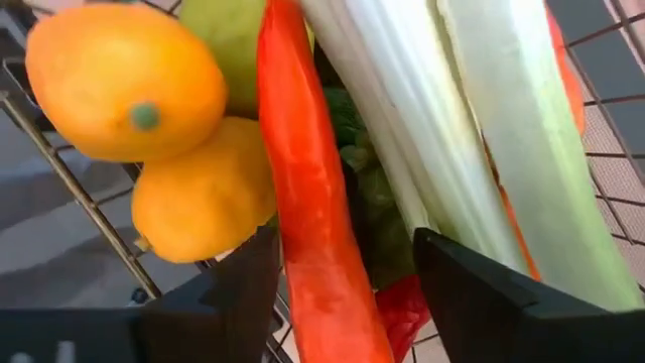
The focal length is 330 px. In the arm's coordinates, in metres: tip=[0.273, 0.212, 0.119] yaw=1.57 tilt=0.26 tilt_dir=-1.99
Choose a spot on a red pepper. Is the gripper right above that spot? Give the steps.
Red pepper: pixel (339, 331)
Going straight down, the gripper lands at: (352, 240)
Offset right in the image: about -0.001 m
Offset up in the image: about -0.024 m
Image right, in the arm's axes = (cos(yaw), sin(yaw)) = (cos(1.57), sin(1.57)) = (0.001, 1.000)
Image up, in the arm's axes = (-sin(yaw), cos(yaw)) = (-1.000, 0.001)
Move = offset right * image right + offset up * image up = -0.001 * (0.001, 1.000) + (-0.024) * (-1.000, 0.001) = (0.024, -0.001) m
Target = tip + move = (0.273, 0.212) + (0.024, -0.001) = (0.297, 0.211) m
Distance to move = sqrt(0.024^2 + (-0.001)^2) = 0.024 m
Lined up (within 0.02 m)? 0.024 >= 0.02, so no
